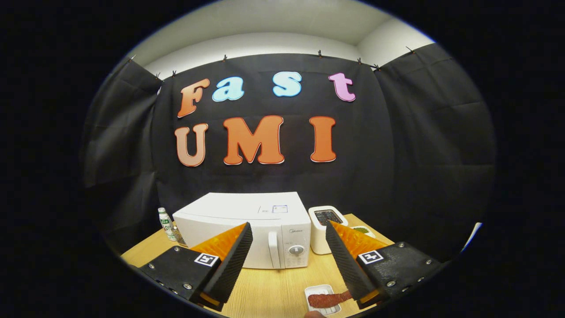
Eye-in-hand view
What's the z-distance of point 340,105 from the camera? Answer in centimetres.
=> About 80.1 centimetres from the camera.
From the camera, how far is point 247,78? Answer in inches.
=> It's 30.1 inches away.
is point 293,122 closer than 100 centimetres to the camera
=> Yes
